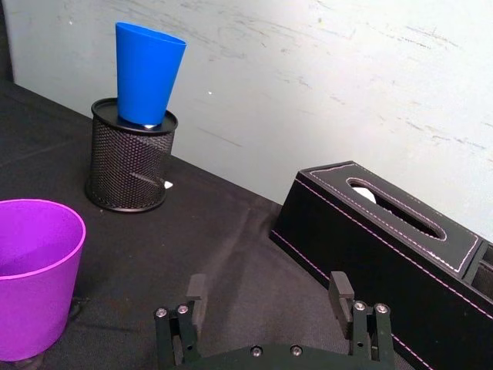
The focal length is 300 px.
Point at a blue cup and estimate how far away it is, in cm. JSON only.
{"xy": [149, 54], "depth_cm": 25.9}
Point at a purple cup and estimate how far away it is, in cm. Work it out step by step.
Pixel: (41, 231)
Edges: (42, 200), (42, 351)
Size in the image = 351 − 200 = 151 px
True size ≈ 9.3 cm
Depth = focal length × true size ÷ size in the image = 300 × 9.3 ÷ 151 = 18.5 cm
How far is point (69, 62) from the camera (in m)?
0.809
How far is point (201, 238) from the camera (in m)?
0.328
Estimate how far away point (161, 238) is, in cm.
30.9
